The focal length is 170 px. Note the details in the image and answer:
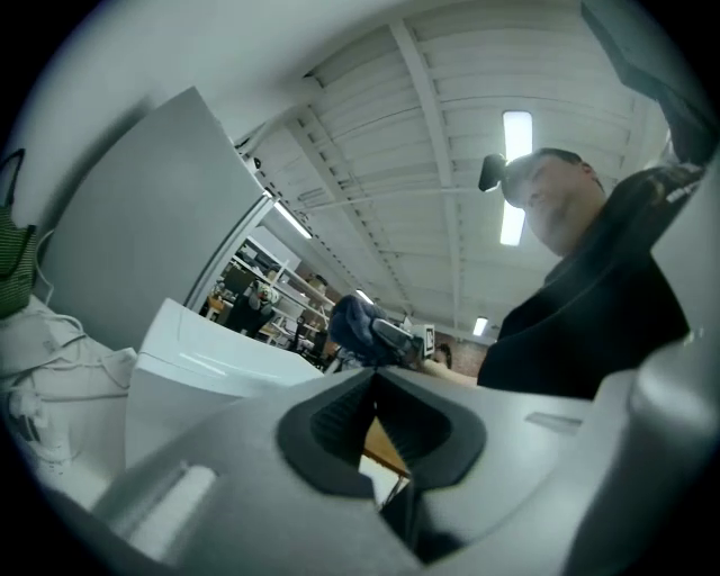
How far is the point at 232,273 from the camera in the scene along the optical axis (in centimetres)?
202.3

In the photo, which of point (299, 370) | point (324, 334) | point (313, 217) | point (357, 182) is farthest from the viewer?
point (324, 334)

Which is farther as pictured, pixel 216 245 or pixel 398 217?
pixel 398 217

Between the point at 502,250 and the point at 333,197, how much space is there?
225.6 centimetres

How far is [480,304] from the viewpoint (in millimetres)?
3071

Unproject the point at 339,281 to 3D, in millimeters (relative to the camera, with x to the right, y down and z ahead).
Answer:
(-659, -123, 4602)

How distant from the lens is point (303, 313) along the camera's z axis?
16.768ft

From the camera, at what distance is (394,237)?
259.8 cm

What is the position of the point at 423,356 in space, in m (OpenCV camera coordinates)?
(0.118, 0.137, 0.310)

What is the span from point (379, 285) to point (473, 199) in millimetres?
3320

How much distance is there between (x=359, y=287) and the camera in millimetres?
4849

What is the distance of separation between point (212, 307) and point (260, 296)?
573mm

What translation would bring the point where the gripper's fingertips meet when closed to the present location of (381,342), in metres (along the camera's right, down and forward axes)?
(0.023, 0.041, 0.165)

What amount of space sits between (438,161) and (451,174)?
178 mm

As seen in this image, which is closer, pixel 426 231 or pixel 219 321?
pixel 219 321

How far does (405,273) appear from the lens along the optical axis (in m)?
3.419

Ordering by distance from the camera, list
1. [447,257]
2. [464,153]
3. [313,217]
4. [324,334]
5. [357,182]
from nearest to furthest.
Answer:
[464,153]
[357,182]
[447,257]
[313,217]
[324,334]

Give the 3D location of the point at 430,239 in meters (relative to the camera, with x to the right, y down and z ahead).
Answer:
(0.936, -0.663, 2.250)

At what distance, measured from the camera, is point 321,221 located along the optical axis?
301.7 cm

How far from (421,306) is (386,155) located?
153.01 inches

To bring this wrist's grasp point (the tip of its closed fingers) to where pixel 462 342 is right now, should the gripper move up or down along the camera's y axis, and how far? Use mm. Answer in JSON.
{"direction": "down", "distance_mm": 1472}

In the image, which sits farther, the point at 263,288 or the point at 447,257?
the point at 447,257

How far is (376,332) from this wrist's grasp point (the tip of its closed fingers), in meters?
0.158

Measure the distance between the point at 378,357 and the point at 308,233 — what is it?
283.0cm

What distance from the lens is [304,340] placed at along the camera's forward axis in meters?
3.200

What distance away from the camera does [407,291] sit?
4117mm

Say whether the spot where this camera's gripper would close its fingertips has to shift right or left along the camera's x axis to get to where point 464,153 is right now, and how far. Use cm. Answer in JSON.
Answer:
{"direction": "right", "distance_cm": 84.2}
